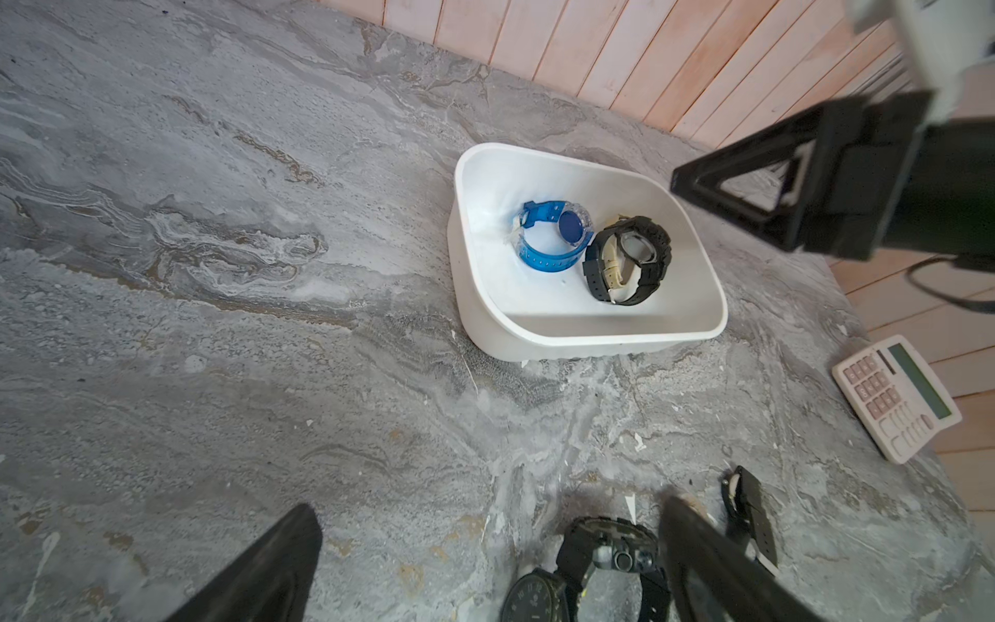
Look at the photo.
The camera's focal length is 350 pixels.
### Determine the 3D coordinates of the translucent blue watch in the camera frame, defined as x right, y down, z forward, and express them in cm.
(6.8, -9.1, 32.4)

